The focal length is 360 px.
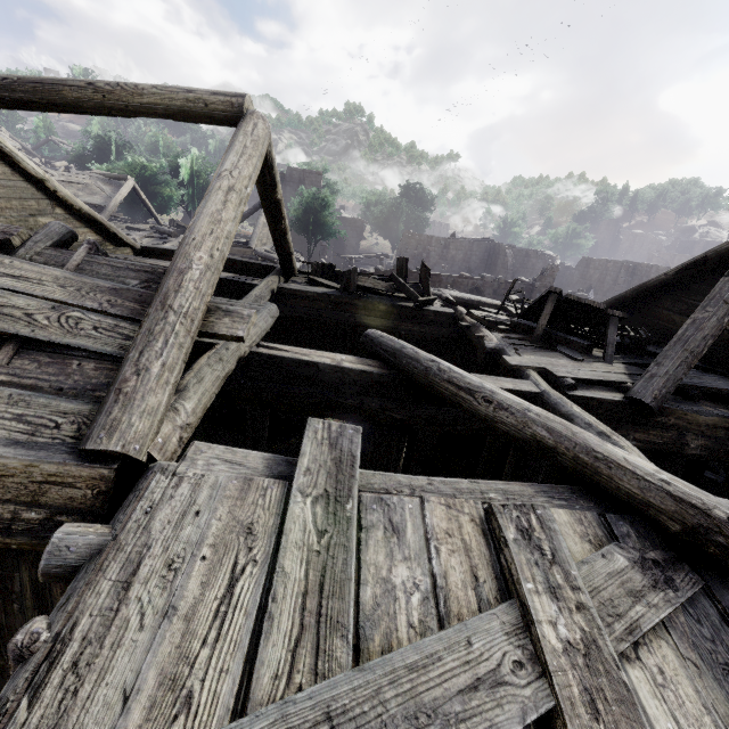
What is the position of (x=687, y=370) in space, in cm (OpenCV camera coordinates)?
(478, 9, 539)

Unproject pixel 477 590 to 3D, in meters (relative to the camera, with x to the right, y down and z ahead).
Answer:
(0.72, 1.45, 2.33)

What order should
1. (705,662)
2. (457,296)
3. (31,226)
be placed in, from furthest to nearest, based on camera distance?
(457,296) > (31,226) > (705,662)

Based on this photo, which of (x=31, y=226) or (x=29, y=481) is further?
(x=31, y=226)

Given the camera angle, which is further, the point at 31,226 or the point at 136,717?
the point at 31,226

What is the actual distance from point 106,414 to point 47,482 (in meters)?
0.62

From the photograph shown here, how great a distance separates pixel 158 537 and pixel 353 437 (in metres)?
1.51

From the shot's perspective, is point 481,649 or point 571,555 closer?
point 481,649

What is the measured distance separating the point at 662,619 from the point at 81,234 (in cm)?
1144

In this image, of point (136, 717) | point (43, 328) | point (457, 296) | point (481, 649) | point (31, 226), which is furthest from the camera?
point (457, 296)

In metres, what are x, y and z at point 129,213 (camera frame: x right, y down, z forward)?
(-20.38, -13.08, 31.58)

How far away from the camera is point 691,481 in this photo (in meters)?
7.72

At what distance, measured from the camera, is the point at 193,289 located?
11.5ft

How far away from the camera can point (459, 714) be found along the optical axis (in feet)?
5.65

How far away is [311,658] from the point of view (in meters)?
1.84

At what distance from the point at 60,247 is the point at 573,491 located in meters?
5.97

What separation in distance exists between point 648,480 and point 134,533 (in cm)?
380

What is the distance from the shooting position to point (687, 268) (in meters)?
8.04

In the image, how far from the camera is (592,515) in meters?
2.99

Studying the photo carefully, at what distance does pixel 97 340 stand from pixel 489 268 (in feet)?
146

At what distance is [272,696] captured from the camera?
5.62 feet

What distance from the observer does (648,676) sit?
2.09 metres

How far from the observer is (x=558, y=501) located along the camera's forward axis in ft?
10.2
